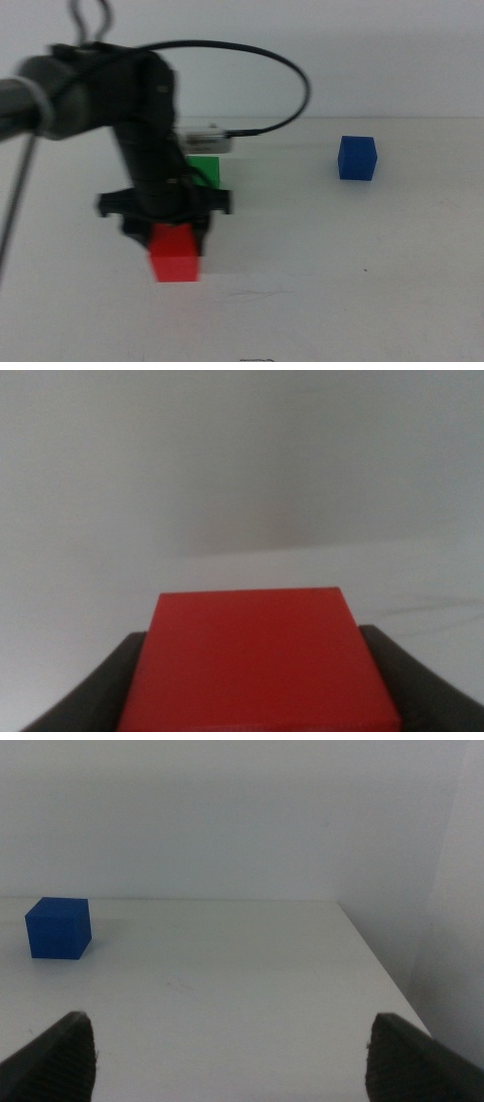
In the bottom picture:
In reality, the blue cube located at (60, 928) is seven centimetres wide.
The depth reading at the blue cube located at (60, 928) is forty-eight centimetres.
